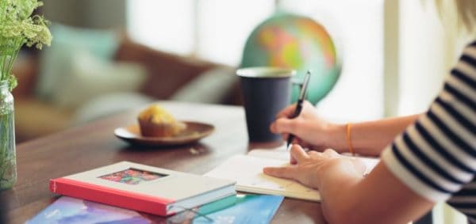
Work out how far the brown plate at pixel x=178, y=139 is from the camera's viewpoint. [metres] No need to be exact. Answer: 1.8
